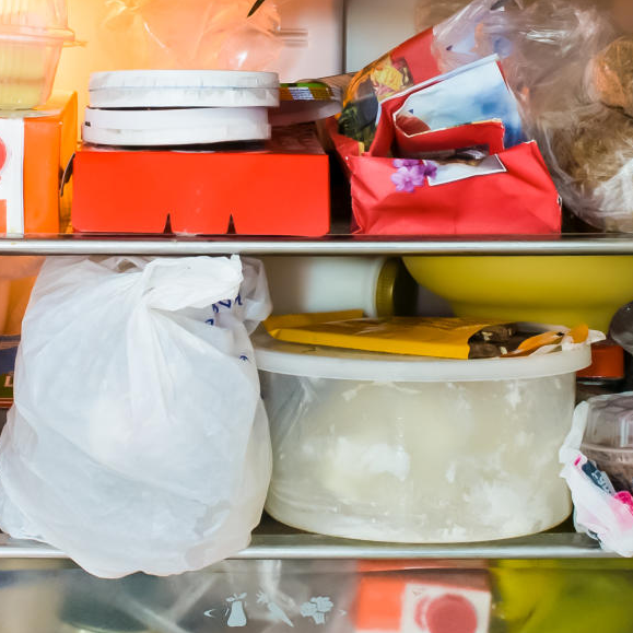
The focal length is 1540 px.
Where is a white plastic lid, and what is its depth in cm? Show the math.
Pixel: (411, 367)
Edges: (254, 358), (588, 364)
Size in pixels = sqrt((588 - 254)^2 + (364 - 358)^2) = 334 px
True size ≈ 18.2 cm
Depth = focal length * true size / size in pixels = 1540 * 18.2 / 334 = 83.9 cm
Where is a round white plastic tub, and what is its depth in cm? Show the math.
Pixel: (415, 443)
Edges: (272, 436), (557, 446)
Size in pixels = sqrt((557 - 272)^2 + (446 - 436)^2) = 285 px
True size ≈ 15.5 cm
Depth = focal length * true size / size in pixels = 1540 * 15.5 / 285 = 83.8 cm
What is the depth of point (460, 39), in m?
0.88
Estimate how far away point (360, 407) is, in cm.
84.4
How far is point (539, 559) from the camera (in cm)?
82.6
